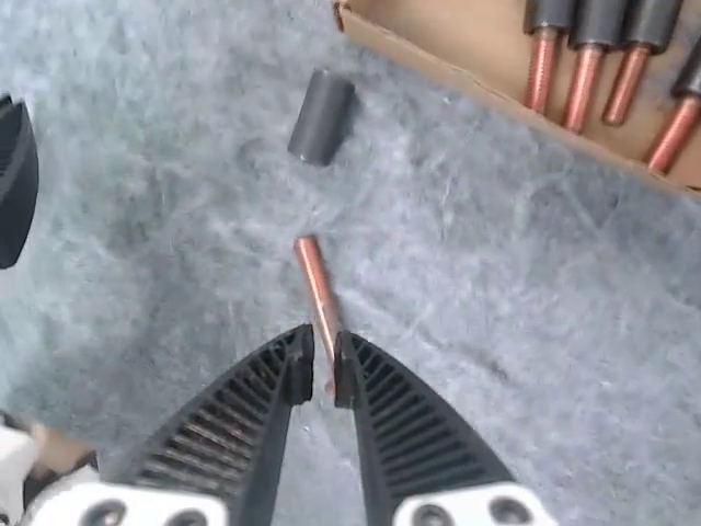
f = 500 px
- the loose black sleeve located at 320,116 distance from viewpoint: 20.8 cm
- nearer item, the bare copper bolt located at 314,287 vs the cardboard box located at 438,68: the cardboard box
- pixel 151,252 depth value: 23.8 cm
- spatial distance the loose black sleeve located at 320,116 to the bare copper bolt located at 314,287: 7.4 cm
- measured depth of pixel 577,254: 22.0 cm
